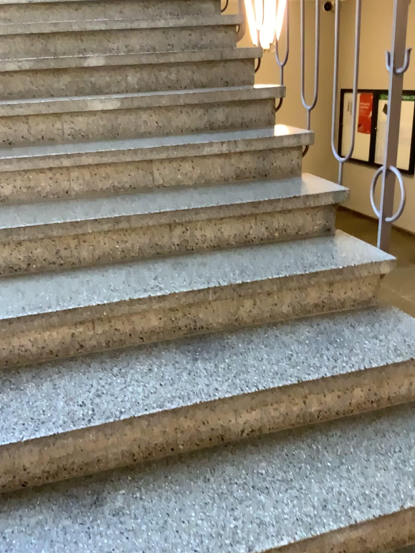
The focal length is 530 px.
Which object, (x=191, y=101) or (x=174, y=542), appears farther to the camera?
(x=191, y=101)

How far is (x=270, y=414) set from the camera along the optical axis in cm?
138

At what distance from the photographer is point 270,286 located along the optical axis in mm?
1599

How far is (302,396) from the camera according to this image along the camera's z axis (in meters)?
1.39

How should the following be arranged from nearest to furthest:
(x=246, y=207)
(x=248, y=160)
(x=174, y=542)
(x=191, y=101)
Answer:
(x=174, y=542), (x=246, y=207), (x=248, y=160), (x=191, y=101)

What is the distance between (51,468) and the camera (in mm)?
1267

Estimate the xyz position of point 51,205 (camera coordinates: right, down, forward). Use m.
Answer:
(-0.55, -0.25, 1.87)

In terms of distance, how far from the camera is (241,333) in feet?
5.26

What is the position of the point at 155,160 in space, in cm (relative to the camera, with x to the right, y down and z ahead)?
(-20, -43, 197)

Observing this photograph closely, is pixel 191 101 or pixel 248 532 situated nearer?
pixel 248 532

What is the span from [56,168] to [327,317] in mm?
1079

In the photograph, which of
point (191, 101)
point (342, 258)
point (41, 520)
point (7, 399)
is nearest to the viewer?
point (41, 520)

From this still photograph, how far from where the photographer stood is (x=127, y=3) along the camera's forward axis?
104 inches

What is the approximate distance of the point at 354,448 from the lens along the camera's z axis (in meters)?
1.35

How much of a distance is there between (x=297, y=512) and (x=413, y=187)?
105 cm

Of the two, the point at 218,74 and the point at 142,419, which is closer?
the point at 142,419

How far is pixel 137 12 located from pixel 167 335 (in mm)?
1829

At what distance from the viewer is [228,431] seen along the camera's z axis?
1375 millimetres

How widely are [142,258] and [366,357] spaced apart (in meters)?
0.77

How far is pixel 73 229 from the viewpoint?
66.4 inches

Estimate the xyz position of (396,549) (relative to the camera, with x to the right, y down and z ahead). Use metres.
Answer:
(0.44, 0.63, 1.25)

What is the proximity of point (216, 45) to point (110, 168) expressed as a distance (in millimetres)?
966

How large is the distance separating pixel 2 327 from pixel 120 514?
22.9 inches
